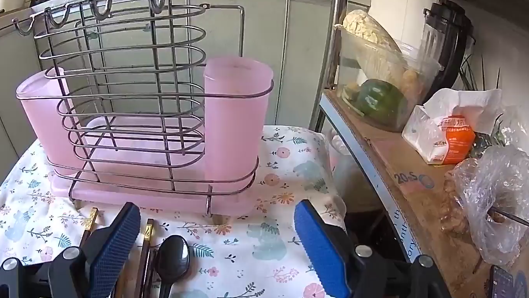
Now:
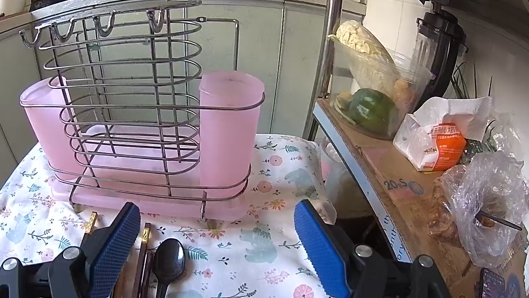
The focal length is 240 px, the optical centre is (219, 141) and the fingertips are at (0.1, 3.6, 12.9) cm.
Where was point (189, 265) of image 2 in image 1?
[194, 263]
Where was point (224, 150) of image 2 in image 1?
[231, 141]
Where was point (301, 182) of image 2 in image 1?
[310, 174]
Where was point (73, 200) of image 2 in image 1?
[73, 196]
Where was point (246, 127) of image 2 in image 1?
[254, 116]
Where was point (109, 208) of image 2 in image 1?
[110, 204]
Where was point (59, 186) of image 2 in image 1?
[59, 182]
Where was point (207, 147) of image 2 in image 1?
[212, 138]
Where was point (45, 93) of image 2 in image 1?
[42, 85]
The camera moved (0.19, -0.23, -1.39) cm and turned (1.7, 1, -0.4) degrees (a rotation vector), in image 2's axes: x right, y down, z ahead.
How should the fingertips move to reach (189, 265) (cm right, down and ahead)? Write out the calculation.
In image 1: (194, 263)
Lens distortion: too large to triangulate
Estimated depth ≈ 23.2 cm
Right of the camera ≈ -3.2 cm
Down from the camera ≈ 13.3 cm
From the fingertips = (right, down, depth) − fingertips = (-3.2, 13.3, 23.2) − (0.1, 3.6, 12.9) = (-3.3, 9.7, 10.3) cm
If I closed now, would that point be between the fingertips? no
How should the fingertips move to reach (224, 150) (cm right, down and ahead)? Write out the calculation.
In image 1: (231, 141)
Lens distortion: small
Without the rotation = (231, 141) rotated by (-1.7, -1, 0.4) degrees = (227, 148)
Parallax in x = 227 − 224 = 3 px, too small to triangulate
Estimated depth ≈ 22.2 cm
Right of the camera = (x − centre x) × depth ÷ focal length = (224 − 219) × 22.2 ÷ 240 = 0.5 cm
Down from the camera = (y − centre y) × depth ÷ focal length = (150 − 141) × 22.2 ÷ 240 = 0.8 cm
From the fingertips = (right, down, depth) − fingertips = (0.5, 0.8, 22.2) − (0.1, 3.6, 12.9) = (0.4, -2.8, 9.3) cm
If I closed now, would that point be between the fingertips? no
